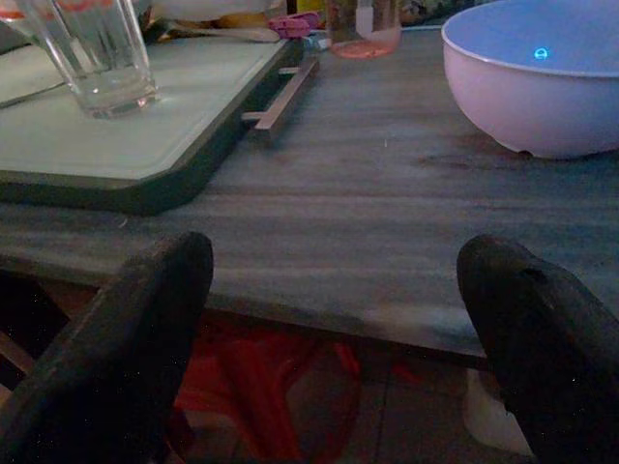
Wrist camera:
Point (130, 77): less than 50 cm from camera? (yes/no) yes
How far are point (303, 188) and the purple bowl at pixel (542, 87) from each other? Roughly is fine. 13 cm
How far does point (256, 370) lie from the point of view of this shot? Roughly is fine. 45 cm
